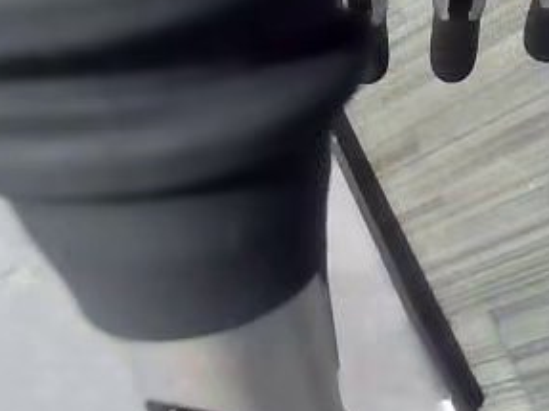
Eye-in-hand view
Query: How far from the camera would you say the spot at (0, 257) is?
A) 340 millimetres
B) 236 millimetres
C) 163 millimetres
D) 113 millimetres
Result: A
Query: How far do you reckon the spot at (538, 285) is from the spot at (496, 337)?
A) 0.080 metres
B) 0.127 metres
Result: A
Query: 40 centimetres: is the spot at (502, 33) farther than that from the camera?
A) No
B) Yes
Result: B
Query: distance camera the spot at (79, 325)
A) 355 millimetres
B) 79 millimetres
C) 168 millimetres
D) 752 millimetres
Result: A
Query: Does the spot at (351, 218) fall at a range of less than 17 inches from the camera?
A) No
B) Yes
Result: A
